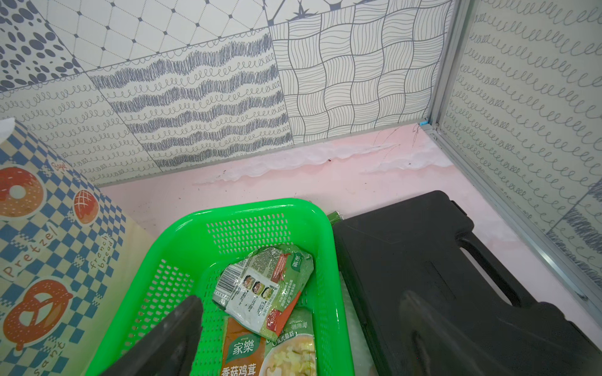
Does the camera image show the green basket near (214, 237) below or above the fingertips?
above
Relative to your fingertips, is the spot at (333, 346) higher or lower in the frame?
lower
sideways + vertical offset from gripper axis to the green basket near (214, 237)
left 14.3 cm; down 14.5 cm
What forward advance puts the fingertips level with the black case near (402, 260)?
about 13.6 cm
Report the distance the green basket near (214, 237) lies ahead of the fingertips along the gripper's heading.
about 21.5 cm
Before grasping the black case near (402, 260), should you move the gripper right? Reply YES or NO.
YES
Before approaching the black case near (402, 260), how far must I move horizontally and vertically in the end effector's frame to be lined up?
right 13.0 cm; down 11.2 cm
